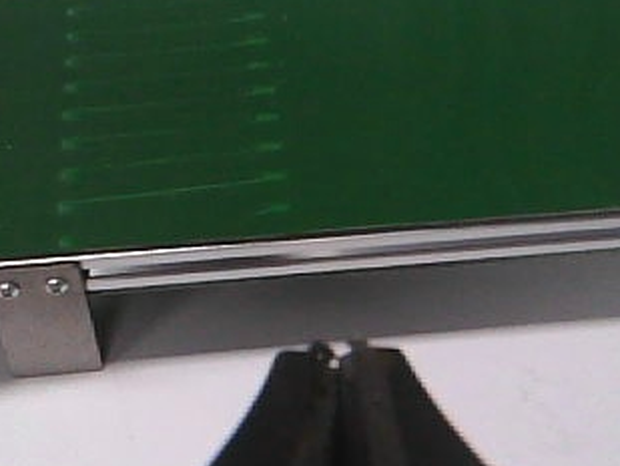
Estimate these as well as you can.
closer to camera: pixel (x=207, y=276) or pixel (x=456, y=312)? Answer: Of pixel (x=207, y=276) and pixel (x=456, y=312), nearest the camera position is pixel (x=207, y=276).
please estimate depth for pixel (x=105, y=173) Answer: Pixel (x=105, y=173) sits 36 centimeters from the camera.
what depth is pixel (x=314, y=93) at Answer: Relative to the camera, pixel (x=314, y=93) sits at a depth of 39 centimeters.
What distance separates pixel (x=558, y=107) from pixel (x=456, y=312)? Answer: The vector from pixel (x=558, y=107) to pixel (x=456, y=312) has a length of 9 centimeters.
the depth at pixel (x=458, y=390)? Answer: Pixel (x=458, y=390) sits 39 centimeters from the camera.
Guess how far pixel (x=307, y=256) is from the lens. Answer: The camera sees pixel (x=307, y=256) at a depth of 35 centimeters.
Next, the distance between pixel (x=314, y=93) and pixel (x=207, y=276). Answer: The vector from pixel (x=314, y=93) to pixel (x=207, y=276) has a length of 9 centimeters.
